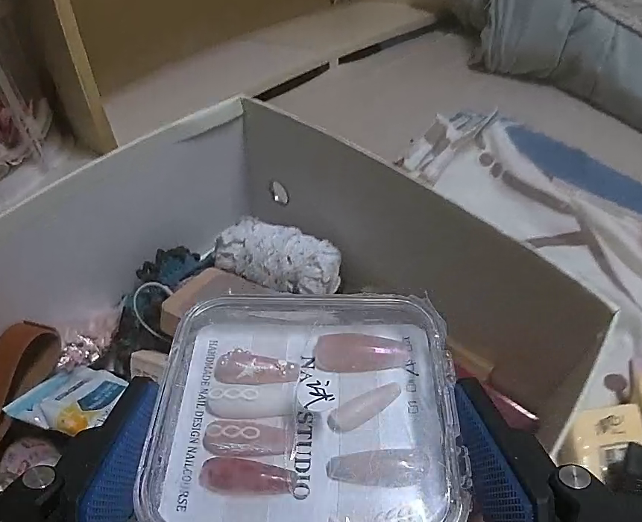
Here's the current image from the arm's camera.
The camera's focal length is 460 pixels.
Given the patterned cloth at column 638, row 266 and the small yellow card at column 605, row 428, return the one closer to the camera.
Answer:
the small yellow card
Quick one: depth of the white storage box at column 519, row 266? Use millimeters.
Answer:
about 203 mm
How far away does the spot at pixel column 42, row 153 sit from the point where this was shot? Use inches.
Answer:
about 17.4 in
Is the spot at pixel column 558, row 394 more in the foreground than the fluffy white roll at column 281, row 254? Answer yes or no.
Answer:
yes
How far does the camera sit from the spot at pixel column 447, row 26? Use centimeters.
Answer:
about 78.5 cm
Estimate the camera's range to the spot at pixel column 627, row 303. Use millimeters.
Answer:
about 290 mm
